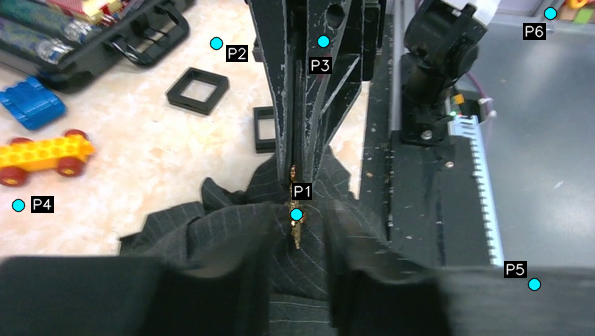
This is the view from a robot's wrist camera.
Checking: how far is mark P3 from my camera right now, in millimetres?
About 130mm from the camera.
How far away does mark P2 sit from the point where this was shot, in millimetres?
That's 562mm.
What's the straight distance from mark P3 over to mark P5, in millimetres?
About 119mm, straight-line.
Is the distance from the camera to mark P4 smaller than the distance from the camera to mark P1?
no
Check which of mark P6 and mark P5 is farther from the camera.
Mark P6, I'd say.
